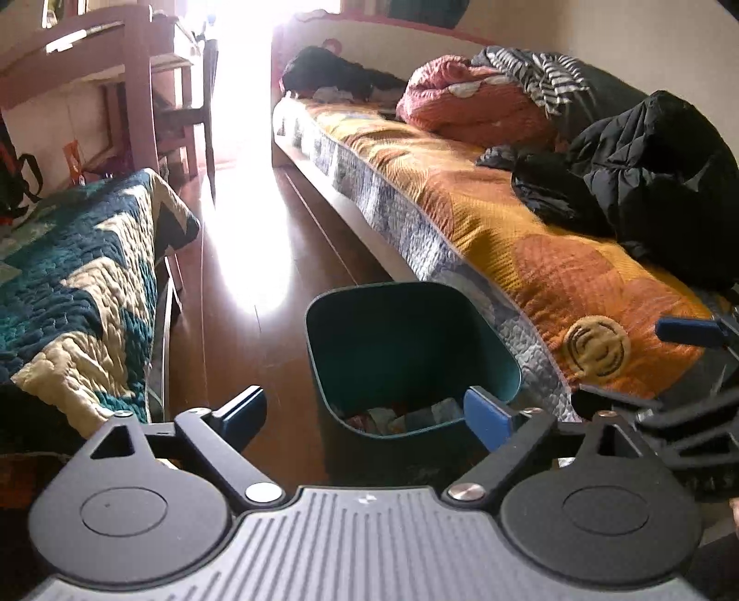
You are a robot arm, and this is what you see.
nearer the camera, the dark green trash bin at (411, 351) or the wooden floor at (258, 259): dark green trash bin
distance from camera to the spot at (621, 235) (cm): 36
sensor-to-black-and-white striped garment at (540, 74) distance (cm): 55
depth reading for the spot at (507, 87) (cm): 61
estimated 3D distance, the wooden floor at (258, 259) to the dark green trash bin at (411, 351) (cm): 68
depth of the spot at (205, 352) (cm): 70
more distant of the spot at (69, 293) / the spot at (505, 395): spot at (505, 395)
